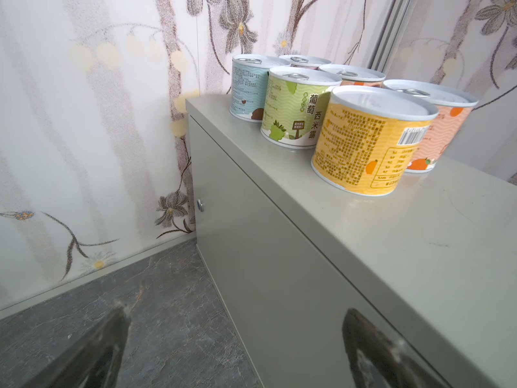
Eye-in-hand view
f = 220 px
By how much should the gripper move forward to bring its tips level with the orange can at x=454, y=101?
0.139 meters.

In its own camera frame, must the tool tip rise or drop to point straight at the green can at x=299, y=89?
Up.

Project the fingertip-to-yellow can at x=376, y=122 vector onto the approach axis: how long is it?
0.090 meters.

